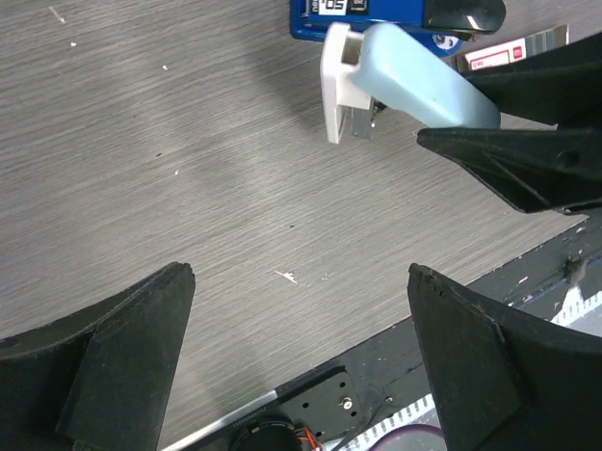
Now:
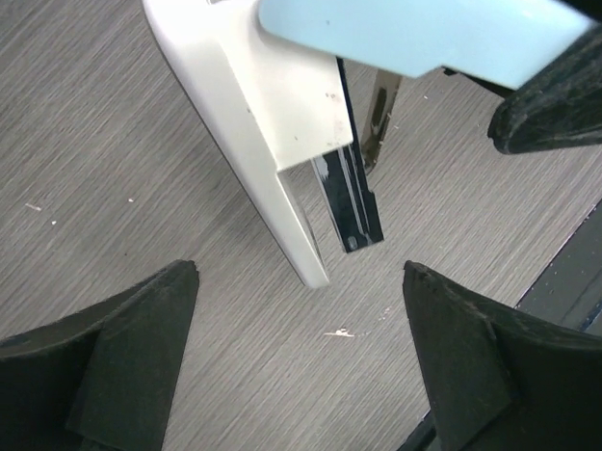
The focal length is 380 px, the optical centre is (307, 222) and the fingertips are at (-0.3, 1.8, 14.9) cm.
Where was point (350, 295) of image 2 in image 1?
[311, 249]
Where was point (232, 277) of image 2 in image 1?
[224, 187]
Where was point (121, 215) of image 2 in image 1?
[148, 76]
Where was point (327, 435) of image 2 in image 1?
[235, 352]
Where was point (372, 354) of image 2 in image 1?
[303, 303]
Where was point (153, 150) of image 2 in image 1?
[211, 33]
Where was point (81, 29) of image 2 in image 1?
out of view
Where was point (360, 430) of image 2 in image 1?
[263, 358]
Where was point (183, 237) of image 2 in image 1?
[198, 129]
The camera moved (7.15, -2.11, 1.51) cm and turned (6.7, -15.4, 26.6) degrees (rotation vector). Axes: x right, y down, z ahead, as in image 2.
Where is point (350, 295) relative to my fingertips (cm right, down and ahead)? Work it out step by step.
In image 1: (311, 249)
Lens distortion: small
Without the rotation = (311, 249) rotated by (-6.7, 15.4, -26.6) degrees = (436, 266)
Parallax in x = 436 - 350 = 86 px
Pixels from centre = 436 - 307 = 129 px
Depth = (focal length * move right - pixels from centre * move ahead) / parallax = (380 * 7.15 - 129 * 1.51) / 86 = (2717 - 194.79) / 86 = 2522.21 / 86 = 29.3 cm
Right of the camera = (x - centre x) * depth / focal length = (350 - 307) * 29.3 / 380 = 3.3 cm
Down from the camera = (y - centre y) * depth / focal length = (295 - 222) * 29.3 / 380 = 5.6 cm
Offset = (right, down, depth) - fingertips = (3.3, 5.6, 29.3) - (-0.3, 1.8, 14.9) = (3.6, 3.8, 14.4) cm
Between the fingers? no
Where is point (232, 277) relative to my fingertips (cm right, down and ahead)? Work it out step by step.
In image 1: (224, 187)
Lens distortion: small
Without the rotation = (224, 187) rotated by (-6.7, 15.4, -26.6) degrees = (327, 247)
Parallax in x = 327 - 232 = 95 px
Pixels from centre = 327 - 307 = 20 px
Depth = (focal length * move right - pixels from centre * move ahead) / parallax = (380 * 7.15 - 20 * 1.51) / 95 = (2717 - 30.2) / 95 = 2686.8 / 95 = 28.3 cm
Right of the camera = (x - centre x) * depth / focal length = (232 - 307) * 28.3 / 380 = -5.6 cm
Down from the camera = (y - centre y) * depth / focal length = (277 - 222) * 28.3 / 380 = 4.1 cm
Offset = (right, down, depth) - fingertips = (-5.6, 4.1, 28.3) - (-0.3, 1.8, 14.9) = (-5.3, 2.3, 13.4) cm
Between the fingers? no
